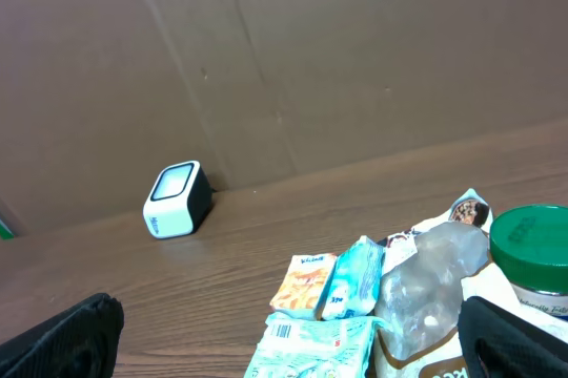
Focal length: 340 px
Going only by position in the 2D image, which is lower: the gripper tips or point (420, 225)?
The gripper tips.

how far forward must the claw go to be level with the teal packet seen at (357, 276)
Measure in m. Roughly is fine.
0.17 meters.

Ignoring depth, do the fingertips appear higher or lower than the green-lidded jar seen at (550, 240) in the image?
Lower.

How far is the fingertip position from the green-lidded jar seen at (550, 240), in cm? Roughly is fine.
20 centimeters.

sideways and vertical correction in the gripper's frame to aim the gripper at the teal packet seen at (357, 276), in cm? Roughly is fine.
5 centimeters right, then 13 centimeters down.

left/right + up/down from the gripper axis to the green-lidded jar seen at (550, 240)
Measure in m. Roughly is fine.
0.16 meters right, then 0.05 meters down.

